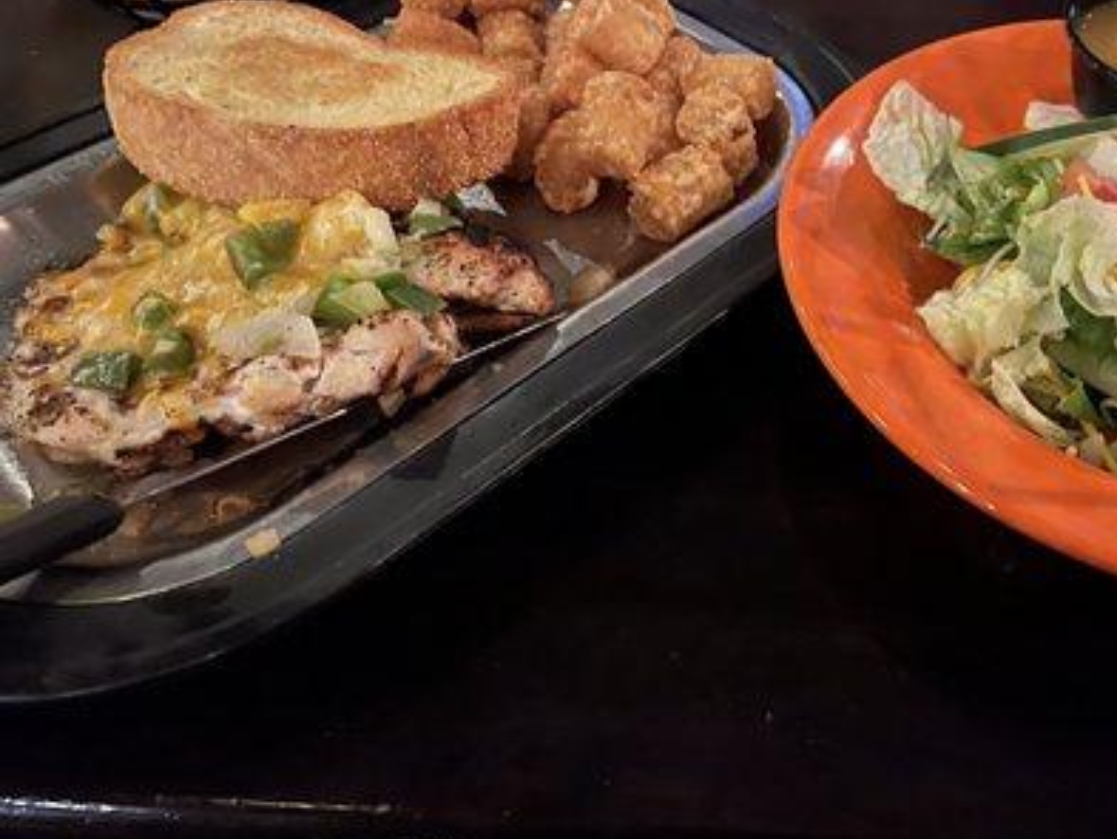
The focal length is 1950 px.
depth reading for the fried tater tot pile:
64.1 centimeters.
camera depth of the toasted bread crust:
57.0 centimeters.
camera proximity the spot at pixel column 504, row 4 vs the spot at pixel column 183, row 439:
The spot at pixel column 183, row 439.
the spot at pixel column 339, row 382 depth:
51.8 centimeters.
line length the spot at pixel column 504, row 4 to the fried tater tot pile at column 595, row 75:
5.2 centimeters.
real distance the toasted bread crust at column 305, row 149 to the spot at pixel column 339, row 382:
8.7 centimeters.
the spot at pixel column 609, row 701 camera depth:
49.6 centimeters.
